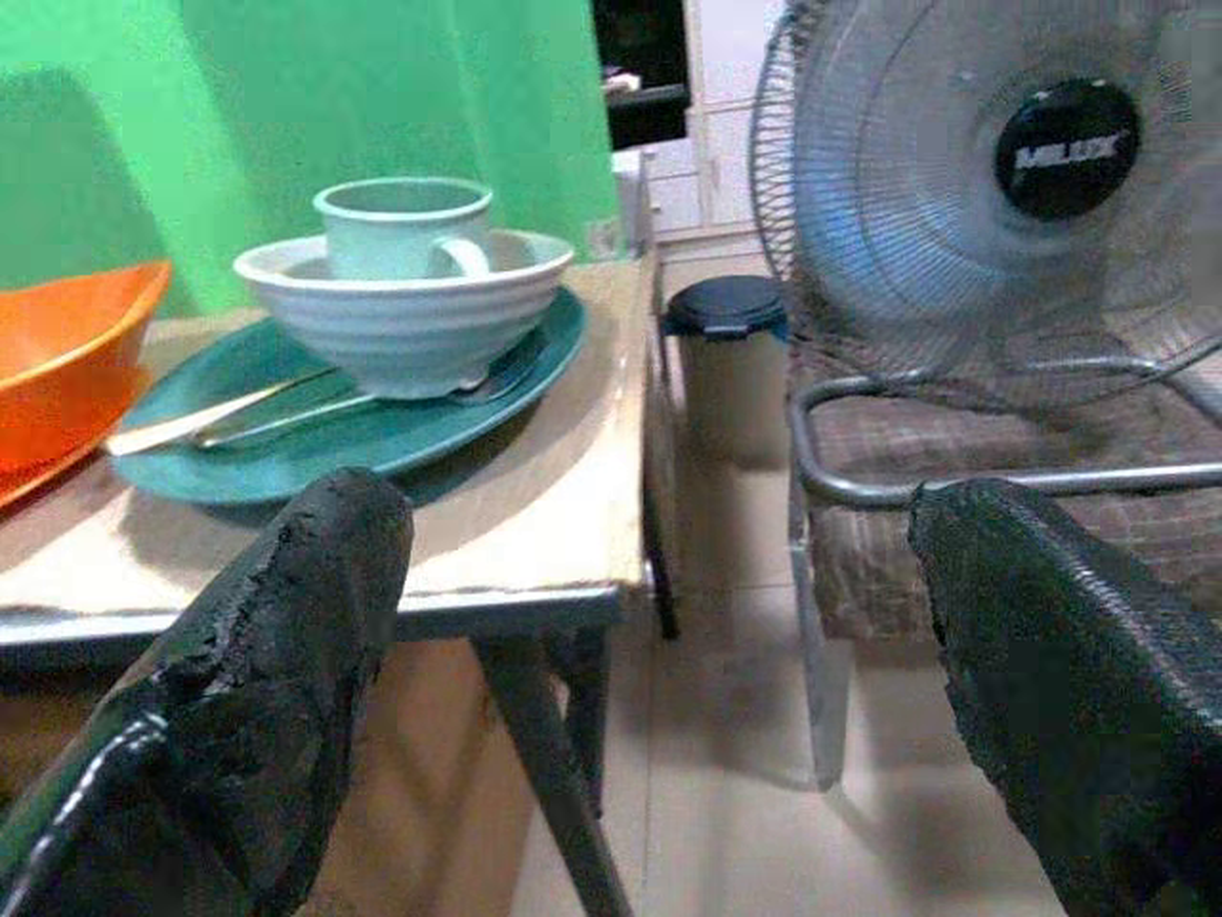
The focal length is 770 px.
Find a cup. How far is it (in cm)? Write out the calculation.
Location: (392, 228)
Edges: (325, 229), (485, 229)
Apparent span = 485 − 325 = 160 px
True span ≈ 6.9 cm
Distance = focal length × true span ÷ apparent span = 770 × 6.9 ÷ 160 = 33.2 cm
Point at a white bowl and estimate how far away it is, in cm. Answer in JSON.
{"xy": [413, 339], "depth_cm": 31.1}
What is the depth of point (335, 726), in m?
0.07
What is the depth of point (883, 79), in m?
0.57
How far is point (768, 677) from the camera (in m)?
0.97
